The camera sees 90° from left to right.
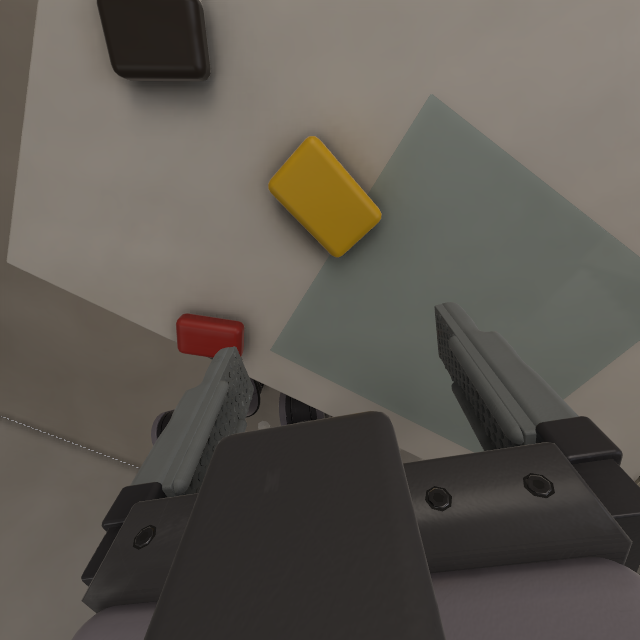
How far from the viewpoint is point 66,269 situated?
25.9 cm

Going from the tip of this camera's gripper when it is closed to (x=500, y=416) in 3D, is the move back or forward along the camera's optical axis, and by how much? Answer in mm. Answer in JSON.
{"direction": "back", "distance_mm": 71}

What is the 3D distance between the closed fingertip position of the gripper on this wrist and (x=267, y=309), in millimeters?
126

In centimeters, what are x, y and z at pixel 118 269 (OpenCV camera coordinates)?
(-16.2, -4.1, 25.8)

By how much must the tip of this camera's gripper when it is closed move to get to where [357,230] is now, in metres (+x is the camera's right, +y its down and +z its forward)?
(0.017, -0.075, 0.059)

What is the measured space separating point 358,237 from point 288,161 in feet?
0.215

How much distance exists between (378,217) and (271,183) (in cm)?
7.3

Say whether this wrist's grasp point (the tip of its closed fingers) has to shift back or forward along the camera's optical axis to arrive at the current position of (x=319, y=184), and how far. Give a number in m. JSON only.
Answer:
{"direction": "forward", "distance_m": 0.047}

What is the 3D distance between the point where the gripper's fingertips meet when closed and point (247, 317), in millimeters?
137

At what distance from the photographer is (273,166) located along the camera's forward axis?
0.716ft

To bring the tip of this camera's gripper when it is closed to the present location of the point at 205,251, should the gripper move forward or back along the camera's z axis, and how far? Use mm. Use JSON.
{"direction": "forward", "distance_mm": 91}

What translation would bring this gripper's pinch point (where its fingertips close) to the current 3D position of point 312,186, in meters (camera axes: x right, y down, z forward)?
(-0.013, -0.100, 0.047)

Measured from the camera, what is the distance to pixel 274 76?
19.5cm

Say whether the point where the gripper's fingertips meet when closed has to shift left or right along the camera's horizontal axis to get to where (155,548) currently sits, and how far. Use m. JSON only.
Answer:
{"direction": "left", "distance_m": 0.042}

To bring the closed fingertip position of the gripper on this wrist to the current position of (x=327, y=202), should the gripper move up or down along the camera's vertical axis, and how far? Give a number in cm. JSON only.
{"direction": "up", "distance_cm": 9.1}

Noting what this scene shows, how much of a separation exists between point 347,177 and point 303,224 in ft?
0.135

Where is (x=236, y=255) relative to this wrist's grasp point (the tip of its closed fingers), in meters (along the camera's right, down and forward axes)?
(-0.073, -0.065, 0.091)

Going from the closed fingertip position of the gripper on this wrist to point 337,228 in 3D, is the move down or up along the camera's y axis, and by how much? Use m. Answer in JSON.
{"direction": "up", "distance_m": 0.077}

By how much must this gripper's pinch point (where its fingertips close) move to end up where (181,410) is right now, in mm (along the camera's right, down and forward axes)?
(-60, 19, -37)

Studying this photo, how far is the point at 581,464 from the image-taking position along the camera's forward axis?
2.73 inches
